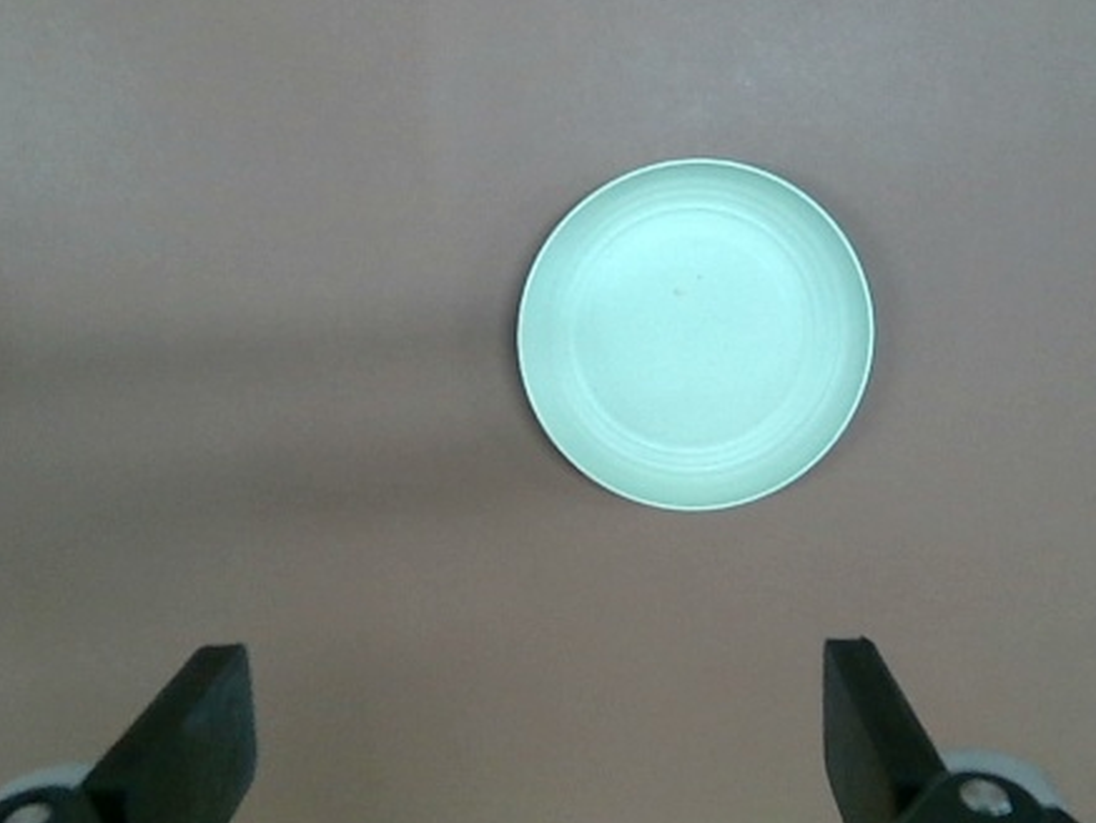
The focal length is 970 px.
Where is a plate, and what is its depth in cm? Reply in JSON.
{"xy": [693, 307], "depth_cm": 62.5}
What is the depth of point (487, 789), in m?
0.675
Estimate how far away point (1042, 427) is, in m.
0.638
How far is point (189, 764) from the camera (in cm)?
12.6
